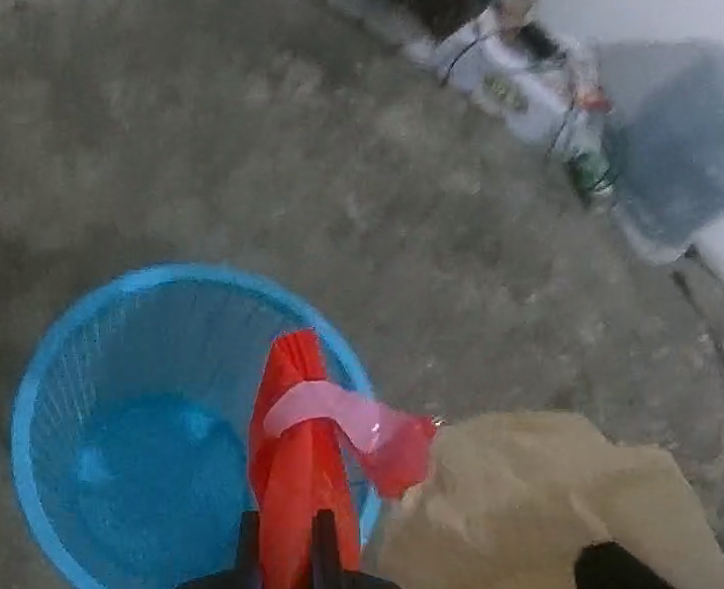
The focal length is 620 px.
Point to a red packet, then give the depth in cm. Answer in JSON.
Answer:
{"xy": [302, 475], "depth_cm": 11.9}

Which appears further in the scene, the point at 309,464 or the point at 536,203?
the point at 536,203

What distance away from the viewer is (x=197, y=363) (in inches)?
20.84

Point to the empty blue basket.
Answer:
(44, 434)

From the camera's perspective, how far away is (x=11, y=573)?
1.501 feet

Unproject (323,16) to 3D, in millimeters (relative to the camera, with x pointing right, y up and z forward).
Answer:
(-55, 475, 988)

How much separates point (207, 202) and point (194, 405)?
10.30 inches

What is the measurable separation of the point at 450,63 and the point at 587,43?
1.164 ft

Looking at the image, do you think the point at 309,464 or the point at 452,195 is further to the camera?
the point at 452,195

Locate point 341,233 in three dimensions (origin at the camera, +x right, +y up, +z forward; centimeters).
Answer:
(-2.5, 7.8, 78.8)

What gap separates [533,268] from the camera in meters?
0.923

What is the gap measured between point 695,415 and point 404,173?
65.0cm

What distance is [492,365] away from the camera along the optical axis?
80.3 cm

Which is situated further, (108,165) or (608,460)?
(108,165)

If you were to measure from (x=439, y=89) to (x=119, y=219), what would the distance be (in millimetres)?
601

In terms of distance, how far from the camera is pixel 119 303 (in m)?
0.406

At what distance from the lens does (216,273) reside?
1.435 feet

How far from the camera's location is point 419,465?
6.43 inches

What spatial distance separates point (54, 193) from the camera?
2.108 ft
